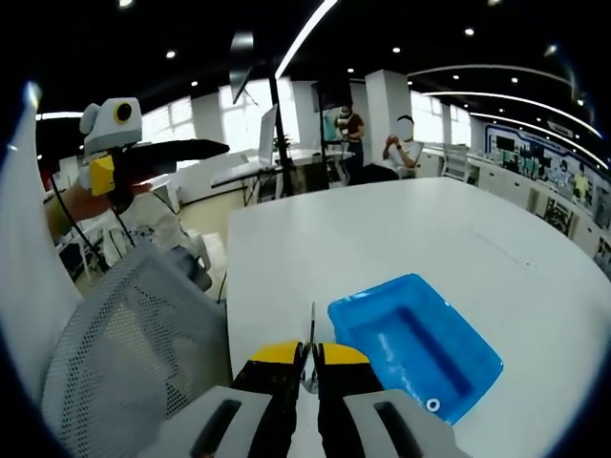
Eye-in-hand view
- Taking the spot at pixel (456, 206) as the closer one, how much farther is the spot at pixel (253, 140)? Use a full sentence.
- The distance from the camera to the spot at pixel (253, 140) exceeds that to the spot at pixel (456, 206) by 3.055 metres.
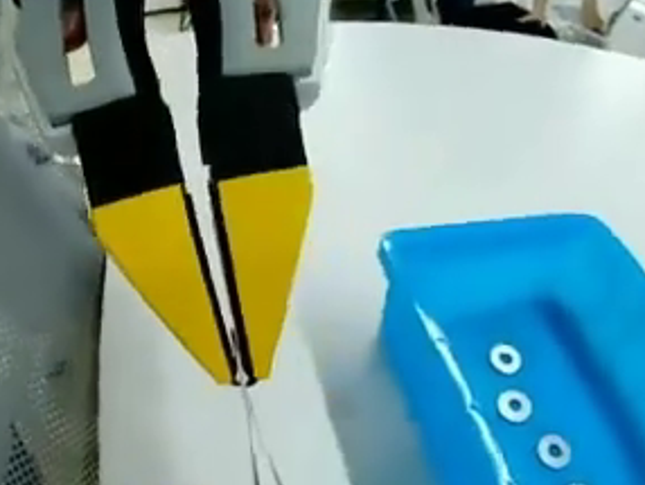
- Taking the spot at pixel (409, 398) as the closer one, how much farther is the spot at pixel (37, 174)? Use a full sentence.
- The distance from the camera to the spot at pixel (37, 174) exceeds that to the spot at pixel (409, 398) by 0.033 metres.
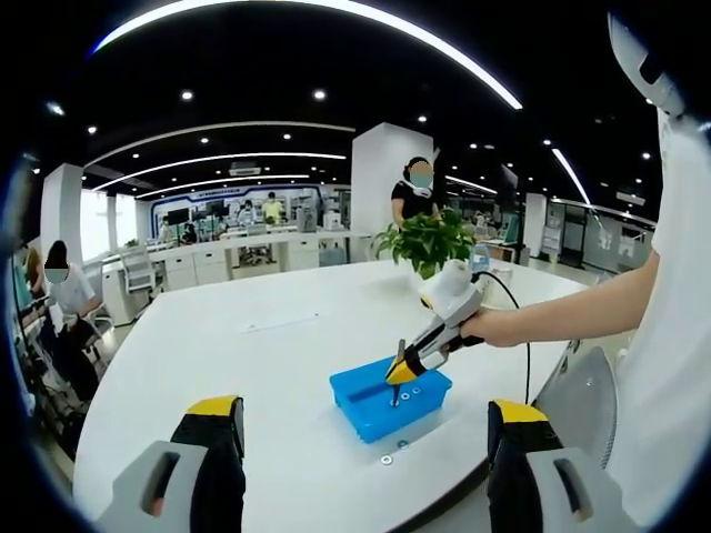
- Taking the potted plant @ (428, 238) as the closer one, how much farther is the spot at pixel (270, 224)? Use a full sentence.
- The distance from the camera to the spot at pixel (270, 224) exceeds that to the potted plant @ (428, 238) by 4.069 metres.
